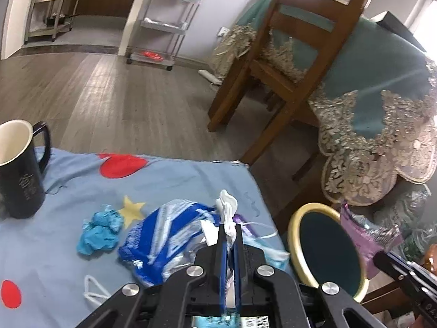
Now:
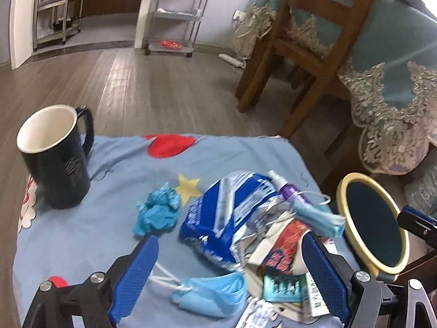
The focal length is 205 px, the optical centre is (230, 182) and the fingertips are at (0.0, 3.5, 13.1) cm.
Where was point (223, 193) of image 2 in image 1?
[161, 220]
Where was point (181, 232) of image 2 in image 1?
[119, 254]
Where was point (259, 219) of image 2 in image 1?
[193, 249]
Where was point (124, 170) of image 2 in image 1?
[76, 186]
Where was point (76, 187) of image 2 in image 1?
[30, 200]
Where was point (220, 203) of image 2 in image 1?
[157, 230]
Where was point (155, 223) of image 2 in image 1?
[94, 243]
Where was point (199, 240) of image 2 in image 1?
[133, 264]
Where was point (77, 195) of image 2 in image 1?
[32, 207]
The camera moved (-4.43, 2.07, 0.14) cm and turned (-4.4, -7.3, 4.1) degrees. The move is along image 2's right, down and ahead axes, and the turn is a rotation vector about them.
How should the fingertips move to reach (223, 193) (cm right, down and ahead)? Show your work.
Same point in image 1: (161, 220)
Lens distortion: too large to triangulate
Depth ≈ 25.9 cm
Right of the camera = (x − centre x) × depth / focal length = (223 − 230) × 25.9 / 205 = -0.9 cm
Down from the camera = (y − centre y) × depth / focal length = (193 − 182) × 25.9 / 205 = 1.4 cm
From the fingertips = (right, down, depth) − fingertips = (-0.9, 1.4, 25.9) − (0.0, 3.5, 13.1) = (-0.9, -2.1, 12.8) cm
Would closing now pinch that exact spot? no
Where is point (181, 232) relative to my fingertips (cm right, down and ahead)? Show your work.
Same point in image 1: (119, 254)
Lens distortion: too large to triangulate
Depth ≈ 24.3 cm
Right of the camera ≈ -6.0 cm
Down from the camera ≈ 6.2 cm
From the fingertips = (right, down, depth) − fingertips = (-6.0, 6.2, 24.3) − (0.0, 3.5, 13.1) = (-6.0, 2.7, 11.2) cm
Would closing now pinch that exact spot? no
